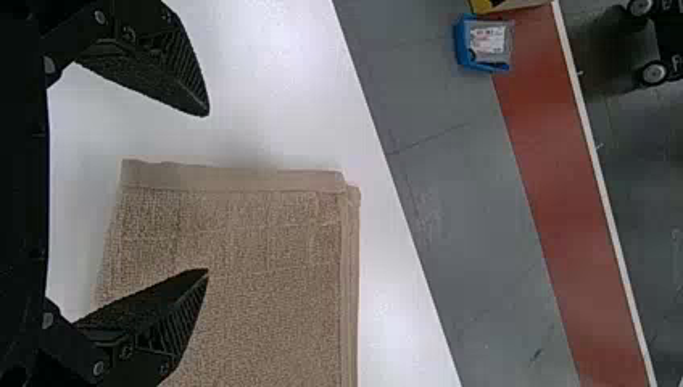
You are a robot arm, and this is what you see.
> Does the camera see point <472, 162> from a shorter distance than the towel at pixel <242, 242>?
no
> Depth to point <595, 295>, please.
That's 2173mm.
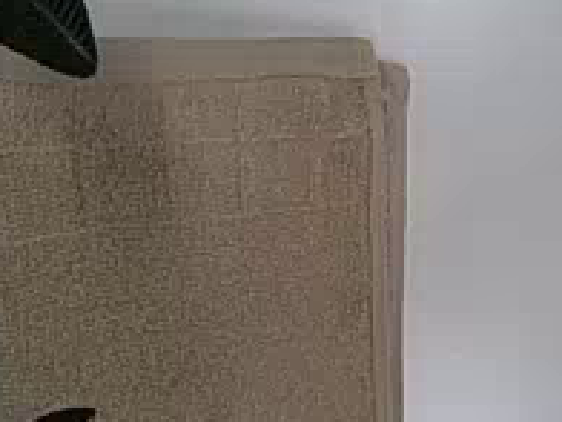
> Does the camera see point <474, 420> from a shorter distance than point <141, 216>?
no
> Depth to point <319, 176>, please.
That's 269mm.
